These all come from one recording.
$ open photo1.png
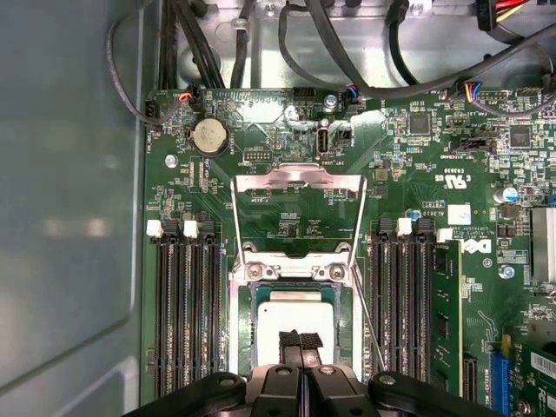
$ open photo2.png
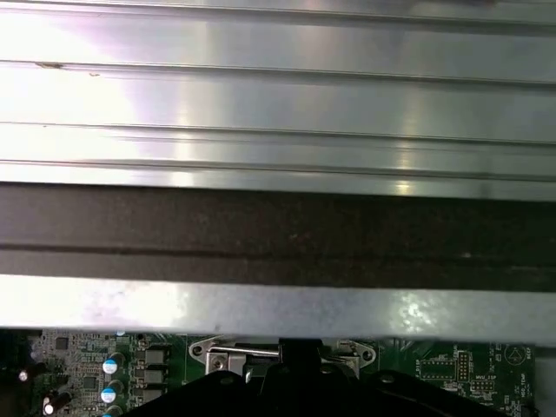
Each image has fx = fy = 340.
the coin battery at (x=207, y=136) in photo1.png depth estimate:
19.8cm
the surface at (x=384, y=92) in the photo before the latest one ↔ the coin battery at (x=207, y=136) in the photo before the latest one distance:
10.3cm
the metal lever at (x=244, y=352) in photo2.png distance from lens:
18.4cm
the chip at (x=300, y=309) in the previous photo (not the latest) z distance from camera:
19.0cm
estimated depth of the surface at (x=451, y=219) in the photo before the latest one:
19.7cm
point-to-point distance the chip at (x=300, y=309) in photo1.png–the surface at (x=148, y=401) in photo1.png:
10.4cm
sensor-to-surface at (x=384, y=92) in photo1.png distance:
19.1cm
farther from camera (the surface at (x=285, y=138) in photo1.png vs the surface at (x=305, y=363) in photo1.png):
The surface at (x=285, y=138) in photo1.png
